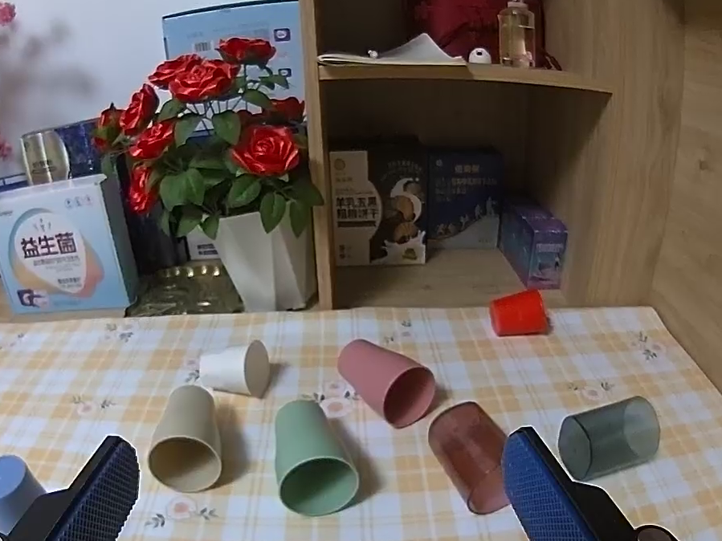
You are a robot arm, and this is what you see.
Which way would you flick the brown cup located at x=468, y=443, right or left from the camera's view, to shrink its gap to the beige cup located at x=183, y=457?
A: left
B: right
A

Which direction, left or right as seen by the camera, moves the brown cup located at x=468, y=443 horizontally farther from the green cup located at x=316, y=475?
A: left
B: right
B

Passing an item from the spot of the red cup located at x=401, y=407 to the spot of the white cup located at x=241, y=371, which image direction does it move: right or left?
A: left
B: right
A

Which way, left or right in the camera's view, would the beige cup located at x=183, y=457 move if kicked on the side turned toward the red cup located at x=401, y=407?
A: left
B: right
A

